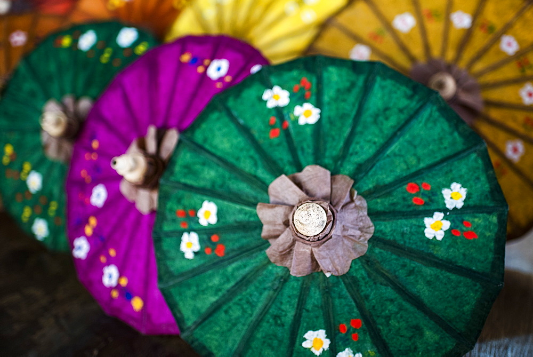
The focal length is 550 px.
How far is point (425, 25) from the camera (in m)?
0.855
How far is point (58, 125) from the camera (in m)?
0.862
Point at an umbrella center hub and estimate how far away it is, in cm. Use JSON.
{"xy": [309, 219], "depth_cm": 57.5}
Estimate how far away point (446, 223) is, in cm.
61.5
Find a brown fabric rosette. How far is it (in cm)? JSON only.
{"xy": [314, 222], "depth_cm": 57.6}
